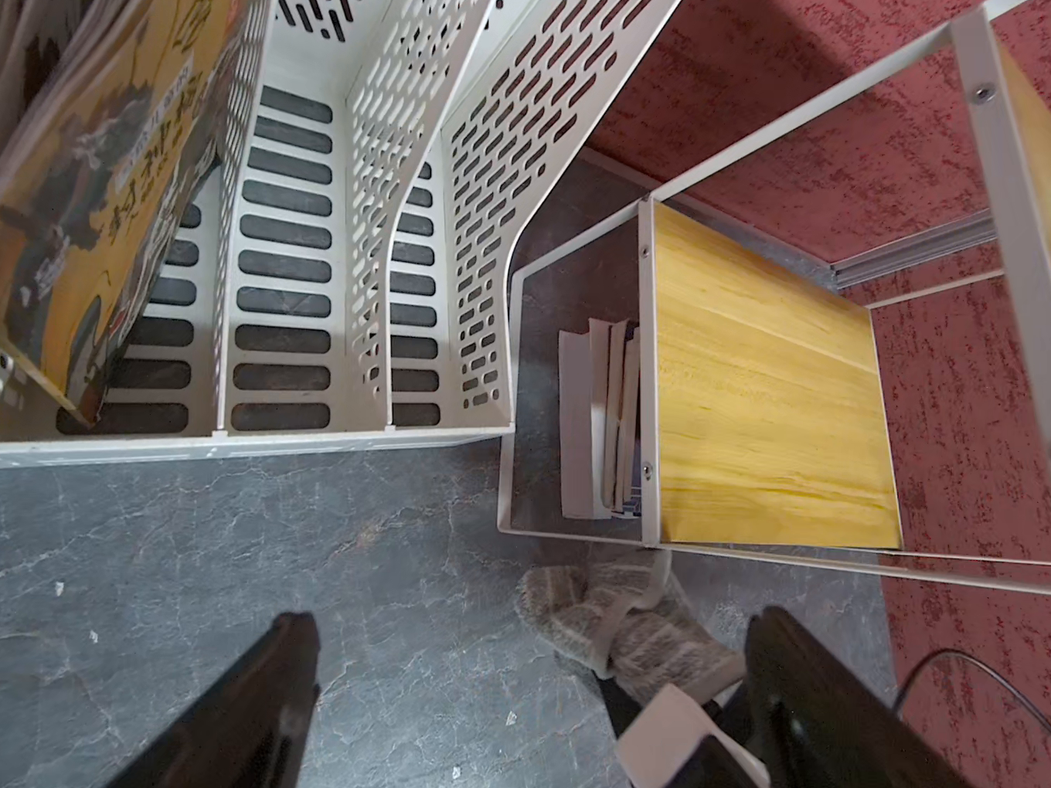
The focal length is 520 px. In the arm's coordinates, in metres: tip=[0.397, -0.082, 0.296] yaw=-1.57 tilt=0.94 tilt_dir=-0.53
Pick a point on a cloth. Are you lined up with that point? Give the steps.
Cloth: at (608, 612)
Spot straight below the gripper: (270, 553)
Offset right in the picture ≈ 0.128 m
Offset up in the picture ≈ -0.022 m
Picture right, in the arm's axes = (cos(yaw), sin(yaw)) = (cos(-1.57), sin(-1.57)) = (0.001, -1.000)
Picture up, in the arm's axes = (-sin(yaw), cos(yaw)) = (1.000, 0.001)
Move = offset right * picture right + offset up * picture up = 0.128 * (0.001, -1.000) + (-0.022) * (1.000, 0.001) = (-0.022, -0.128) m
New position = tip + move = (0.397, -0.082) + (-0.022, -0.128) = (0.375, -0.210) m
Distance to move = sqrt((-0.022)^2 + (-0.128)^2) = 0.130 m
Lined up (within 0.02 m)? 0.130 >= 0.02, so no
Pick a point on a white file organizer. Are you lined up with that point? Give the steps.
White file organizer: at (469, 7)
Spot straight below the gripper: (270, 553)
Offset right in the picture ≈ 0.020 m
Offset up in the picture ≈ 0.224 m
Picture right, in the arm's axes = (cos(yaw), sin(yaw)) = (cos(-1.57), sin(-1.57)) = (0.001, -1.000)
Picture up, in the arm's axes = (-sin(yaw), cos(yaw)) = (1.000, 0.001)
Move = offset right * picture right + offset up * picture up = 0.020 * (0.001, -1.000) + 0.224 * (1.000, 0.001) = (0.224, -0.020) m
New position = tip + move = (0.397, -0.082) + (0.224, -0.020) = (0.621, -0.102) m
Distance to move = sqrt(0.224^2 + (-0.020)^2) = 0.225 m
Lined up (within 0.02 m)? 0.225 >= 0.02, so no
